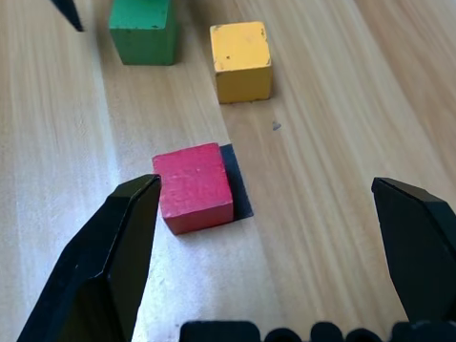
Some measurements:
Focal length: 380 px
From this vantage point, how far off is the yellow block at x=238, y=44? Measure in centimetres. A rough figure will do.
The depth is 26 centimetres.
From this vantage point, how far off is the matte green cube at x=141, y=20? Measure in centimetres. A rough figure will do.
The depth is 27 centimetres.
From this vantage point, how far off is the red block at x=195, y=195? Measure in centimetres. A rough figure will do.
The depth is 21 centimetres.
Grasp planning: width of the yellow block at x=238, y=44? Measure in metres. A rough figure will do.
Roughly 0.04 metres.
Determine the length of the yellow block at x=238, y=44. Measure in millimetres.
Estimated 55 millimetres.
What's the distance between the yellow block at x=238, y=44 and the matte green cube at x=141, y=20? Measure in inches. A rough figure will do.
Close to 3 inches.
